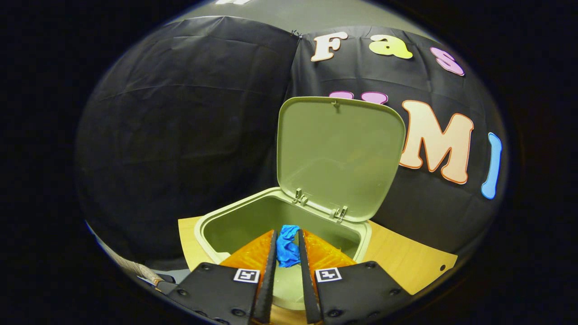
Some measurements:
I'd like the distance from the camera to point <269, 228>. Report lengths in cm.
About 31.5 centimeters
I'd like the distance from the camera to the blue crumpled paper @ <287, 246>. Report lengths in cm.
About 11.6 centimeters
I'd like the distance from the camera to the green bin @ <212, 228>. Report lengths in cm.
About 18.2 centimeters
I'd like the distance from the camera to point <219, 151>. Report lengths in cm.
About 75.8 centimeters
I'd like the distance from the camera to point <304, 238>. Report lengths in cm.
About 12.0 centimeters
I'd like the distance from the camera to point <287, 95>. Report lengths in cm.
About 95.9 centimeters
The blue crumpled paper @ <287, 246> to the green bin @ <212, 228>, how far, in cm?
About 14.0 centimeters
